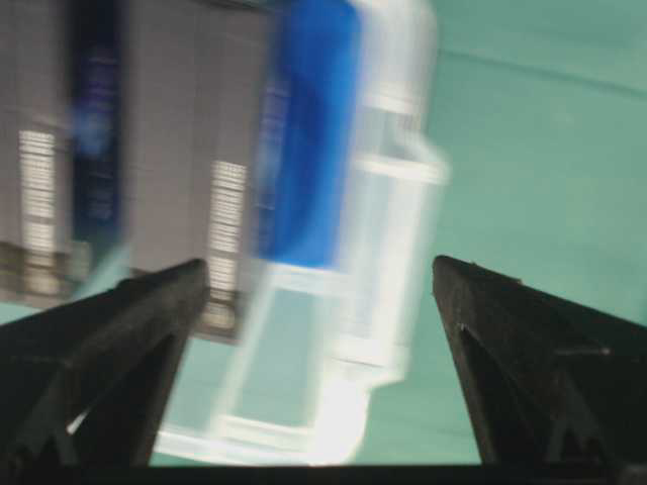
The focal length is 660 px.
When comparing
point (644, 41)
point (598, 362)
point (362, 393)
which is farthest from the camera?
point (644, 41)

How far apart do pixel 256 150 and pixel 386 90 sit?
74 mm

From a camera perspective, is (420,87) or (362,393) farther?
(420,87)

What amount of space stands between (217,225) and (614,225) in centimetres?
23.4

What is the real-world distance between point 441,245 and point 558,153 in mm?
82

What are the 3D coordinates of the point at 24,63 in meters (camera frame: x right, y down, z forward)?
(-0.112, -0.072, 0.250)

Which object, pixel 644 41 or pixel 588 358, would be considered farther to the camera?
pixel 644 41

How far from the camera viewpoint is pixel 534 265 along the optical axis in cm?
38.7

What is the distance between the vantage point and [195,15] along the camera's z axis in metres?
0.24

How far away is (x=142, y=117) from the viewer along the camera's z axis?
0.831ft

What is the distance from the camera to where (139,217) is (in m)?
0.27

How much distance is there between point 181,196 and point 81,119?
49mm

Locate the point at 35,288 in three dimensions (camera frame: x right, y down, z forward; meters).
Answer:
(-0.124, 0.016, 0.287)

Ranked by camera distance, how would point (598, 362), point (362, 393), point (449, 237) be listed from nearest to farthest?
point (598, 362)
point (362, 393)
point (449, 237)

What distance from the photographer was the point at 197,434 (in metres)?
0.26

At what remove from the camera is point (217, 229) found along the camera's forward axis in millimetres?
267

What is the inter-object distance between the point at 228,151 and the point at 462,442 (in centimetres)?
28.6

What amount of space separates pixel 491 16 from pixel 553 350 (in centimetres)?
28.1

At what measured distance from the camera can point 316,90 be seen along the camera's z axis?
325mm

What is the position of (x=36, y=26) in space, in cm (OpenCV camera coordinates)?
(-10.5, -8.4, 24.4)

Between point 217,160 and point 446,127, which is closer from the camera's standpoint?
point 217,160

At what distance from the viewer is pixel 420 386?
430mm

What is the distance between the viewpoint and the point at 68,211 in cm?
27.4
